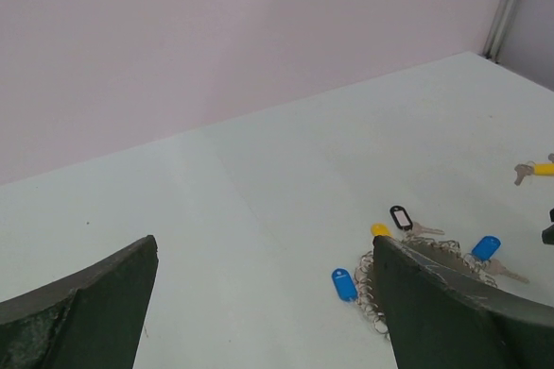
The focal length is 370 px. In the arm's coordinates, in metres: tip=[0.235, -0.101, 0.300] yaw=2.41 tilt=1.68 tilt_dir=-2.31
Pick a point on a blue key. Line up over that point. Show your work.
Blue key: pixel (341, 277)
Where the gripper would land: below the picture
Gap right in the picture ≈ 0.071 m
Gap up in the picture ≈ 0.175 m
Picture right, in the arm's axes = (cos(yaw), sin(yaw)) = (cos(2.41), sin(2.41)) = (-0.744, 0.668)
Picture up, in the arm's axes = (-sin(yaw), cos(yaw)) = (-0.668, -0.744)
Move = gap right * picture right + gap up * picture up = 0.071 * (-0.744, 0.668) + 0.175 * (-0.668, -0.744) = (-0.170, -0.083) m
New position = tip + move = (0.235, -0.101) + (-0.170, -0.083) = (0.065, -0.184) m
Length of the move = sqrt((-0.170)^2 + (-0.083)^2) = 0.189 m
Lined up already (within 0.02 m)? 0.189 >= 0.02, so no
